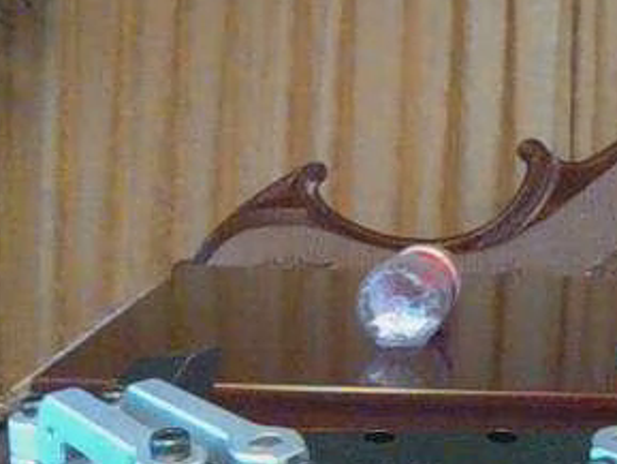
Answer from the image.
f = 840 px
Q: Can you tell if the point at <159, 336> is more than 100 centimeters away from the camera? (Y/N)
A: N.
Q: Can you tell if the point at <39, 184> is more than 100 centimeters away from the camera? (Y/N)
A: Y.
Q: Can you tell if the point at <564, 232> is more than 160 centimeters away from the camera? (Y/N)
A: Y.
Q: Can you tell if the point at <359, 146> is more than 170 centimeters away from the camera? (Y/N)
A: Y.
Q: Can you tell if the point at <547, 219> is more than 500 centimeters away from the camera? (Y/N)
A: N.
